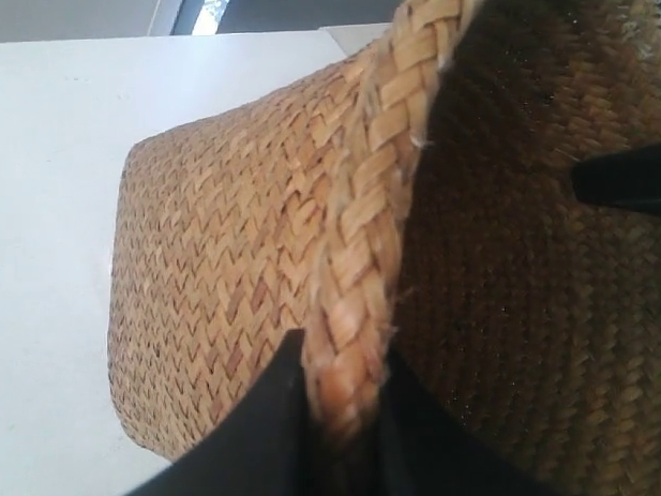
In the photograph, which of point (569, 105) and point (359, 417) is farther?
point (569, 105)

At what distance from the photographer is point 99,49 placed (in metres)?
0.622

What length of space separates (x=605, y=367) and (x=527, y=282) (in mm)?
44

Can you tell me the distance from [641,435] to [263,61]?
70.2 cm

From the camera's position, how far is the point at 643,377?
0.667ft

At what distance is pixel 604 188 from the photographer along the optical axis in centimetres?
19.9

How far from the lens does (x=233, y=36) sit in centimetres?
77.4

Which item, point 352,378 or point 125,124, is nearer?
point 352,378

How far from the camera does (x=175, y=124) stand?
0.601 m

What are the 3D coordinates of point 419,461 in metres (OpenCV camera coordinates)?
(0.011, 0.027, 0.069)

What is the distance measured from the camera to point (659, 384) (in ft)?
0.659

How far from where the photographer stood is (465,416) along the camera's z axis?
0.699 feet

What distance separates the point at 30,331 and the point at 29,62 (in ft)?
1.050

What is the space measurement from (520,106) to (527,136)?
1.4cm

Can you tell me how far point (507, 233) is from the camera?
23.7cm

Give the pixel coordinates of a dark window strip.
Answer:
[300, 6]

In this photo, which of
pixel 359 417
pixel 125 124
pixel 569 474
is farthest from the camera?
pixel 125 124

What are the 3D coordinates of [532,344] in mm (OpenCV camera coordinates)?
(84, 40, 223)
